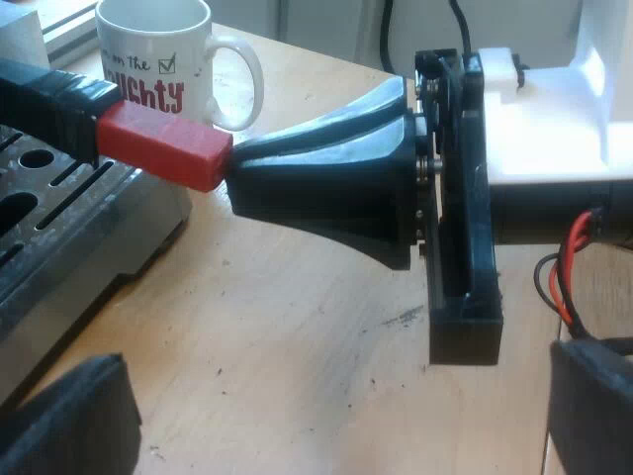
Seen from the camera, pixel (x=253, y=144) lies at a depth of 220 millimetres.
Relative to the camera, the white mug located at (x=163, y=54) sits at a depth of 417 millimetres.
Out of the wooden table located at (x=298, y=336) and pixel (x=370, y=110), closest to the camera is pixel (x=370, y=110).
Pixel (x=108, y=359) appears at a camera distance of 113 millimetres.
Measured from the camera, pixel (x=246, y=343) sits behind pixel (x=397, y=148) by 144 millimetres.
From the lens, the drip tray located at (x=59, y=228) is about 313 millimetres away.
